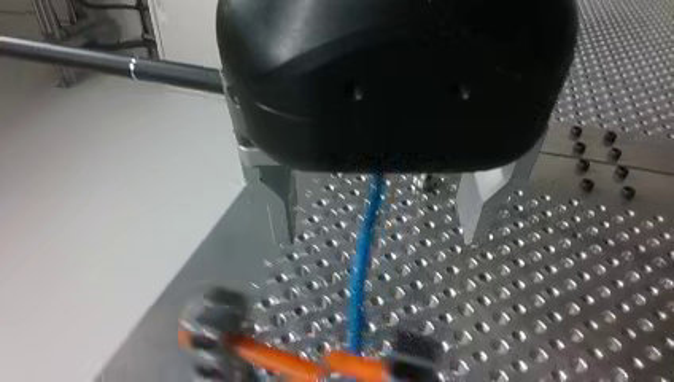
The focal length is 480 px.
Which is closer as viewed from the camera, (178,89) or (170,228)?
(170,228)

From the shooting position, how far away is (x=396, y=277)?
0.298 meters

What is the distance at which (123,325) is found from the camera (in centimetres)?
109.3

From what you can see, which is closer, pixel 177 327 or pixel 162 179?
pixel 177 327

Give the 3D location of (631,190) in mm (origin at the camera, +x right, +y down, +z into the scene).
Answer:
(225, -12, 377)

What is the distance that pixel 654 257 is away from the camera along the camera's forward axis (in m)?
0.324

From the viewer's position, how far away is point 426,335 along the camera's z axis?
0.268 metres

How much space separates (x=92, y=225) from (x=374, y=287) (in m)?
1.263

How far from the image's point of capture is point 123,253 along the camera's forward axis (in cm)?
125.9

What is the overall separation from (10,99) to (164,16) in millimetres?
700

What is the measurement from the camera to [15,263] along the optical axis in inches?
48.12

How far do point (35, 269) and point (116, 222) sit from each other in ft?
0.746

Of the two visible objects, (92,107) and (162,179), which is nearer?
(162,179)

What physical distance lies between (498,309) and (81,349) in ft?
3.372

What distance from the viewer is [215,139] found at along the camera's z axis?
1.691 m

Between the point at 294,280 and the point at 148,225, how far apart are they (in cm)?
117.8

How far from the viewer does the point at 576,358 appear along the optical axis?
259 mm

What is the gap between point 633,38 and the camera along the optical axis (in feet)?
2.185

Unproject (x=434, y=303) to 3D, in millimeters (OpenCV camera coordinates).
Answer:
(55, 58, 290)

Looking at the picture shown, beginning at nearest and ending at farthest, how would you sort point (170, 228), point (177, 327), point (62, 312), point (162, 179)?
point (177, 327) → point (62, 312) → point (170, 228) → point (162, 179)

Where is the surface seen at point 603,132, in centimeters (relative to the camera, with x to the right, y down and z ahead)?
(24.5, -6.9, 45.5)

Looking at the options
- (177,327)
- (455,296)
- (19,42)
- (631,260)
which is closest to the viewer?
(177,327)

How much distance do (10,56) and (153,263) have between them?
0.694 meters
